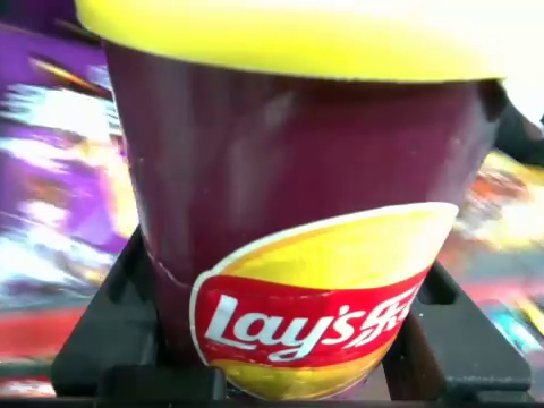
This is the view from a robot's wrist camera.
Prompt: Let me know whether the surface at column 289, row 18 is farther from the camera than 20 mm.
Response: Yes

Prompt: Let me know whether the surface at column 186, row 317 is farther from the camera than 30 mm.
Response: Yes

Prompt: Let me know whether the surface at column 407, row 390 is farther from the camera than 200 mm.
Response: No

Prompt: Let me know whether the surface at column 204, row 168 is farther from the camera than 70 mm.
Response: No

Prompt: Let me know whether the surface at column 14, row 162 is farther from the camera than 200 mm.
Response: Yes

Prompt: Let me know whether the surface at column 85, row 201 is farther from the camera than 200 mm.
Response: Yes

